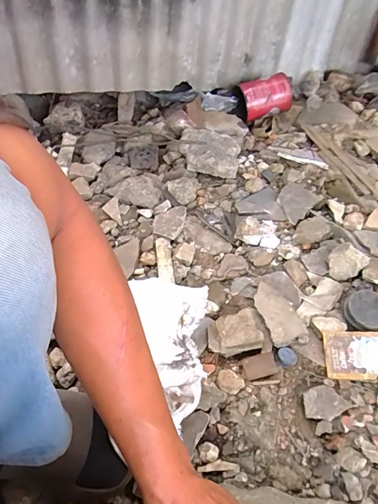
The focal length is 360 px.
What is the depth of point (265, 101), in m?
0.906
